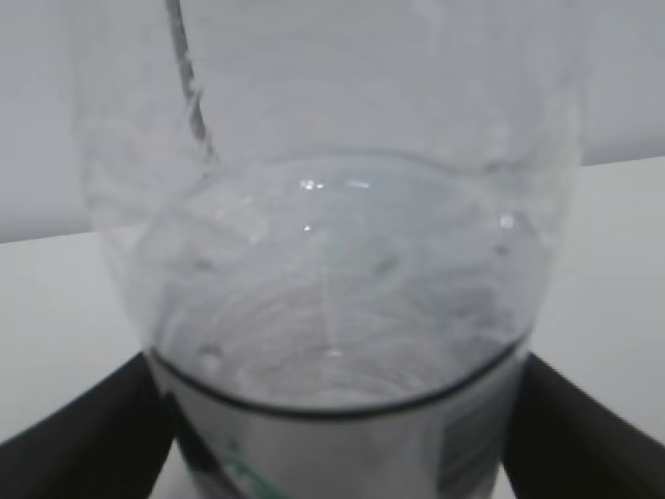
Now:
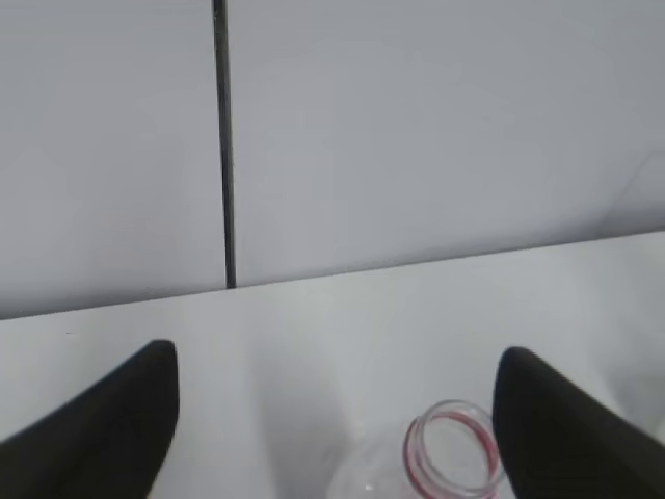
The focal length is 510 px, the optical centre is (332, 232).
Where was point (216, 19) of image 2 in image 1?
out of view
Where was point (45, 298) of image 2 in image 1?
out of view
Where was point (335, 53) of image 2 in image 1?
out of view
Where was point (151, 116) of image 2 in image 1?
out of view
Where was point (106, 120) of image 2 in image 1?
out of view
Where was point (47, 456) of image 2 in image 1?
on the gripper
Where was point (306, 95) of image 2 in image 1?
out of view
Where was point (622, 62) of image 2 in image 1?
out of view
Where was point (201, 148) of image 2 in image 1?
out of view
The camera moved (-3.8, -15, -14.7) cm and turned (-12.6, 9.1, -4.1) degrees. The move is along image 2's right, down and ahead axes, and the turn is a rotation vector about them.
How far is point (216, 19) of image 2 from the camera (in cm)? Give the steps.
In image 1: out of view, so can't triangulate
Depth ≈ 28.7 cm
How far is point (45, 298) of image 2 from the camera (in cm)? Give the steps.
In image 1: out of view, so can't triangulate
Depth ≈ 42.9 cm
